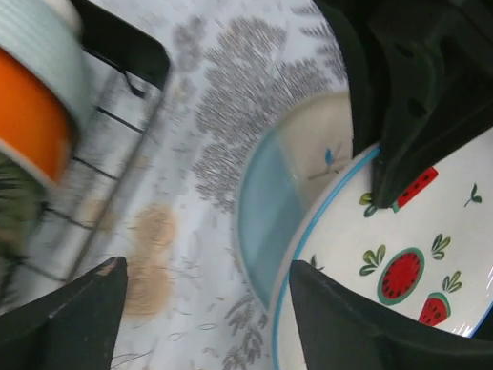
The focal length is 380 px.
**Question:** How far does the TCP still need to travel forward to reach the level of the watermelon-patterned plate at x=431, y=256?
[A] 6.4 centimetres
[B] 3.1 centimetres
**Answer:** [A] 6.4 centimetres

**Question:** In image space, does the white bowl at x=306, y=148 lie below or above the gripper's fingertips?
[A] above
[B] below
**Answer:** [A] above

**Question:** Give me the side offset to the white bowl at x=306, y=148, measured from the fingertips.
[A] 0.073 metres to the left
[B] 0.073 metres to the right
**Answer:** [B] 0.073 metres to the right

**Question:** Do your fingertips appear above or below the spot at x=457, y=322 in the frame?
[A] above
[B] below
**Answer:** [A] above

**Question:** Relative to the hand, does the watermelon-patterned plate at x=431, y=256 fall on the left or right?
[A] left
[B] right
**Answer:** [B] right

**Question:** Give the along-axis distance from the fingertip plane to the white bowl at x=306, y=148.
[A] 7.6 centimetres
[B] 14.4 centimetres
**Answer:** [B] 14.4 centimetres

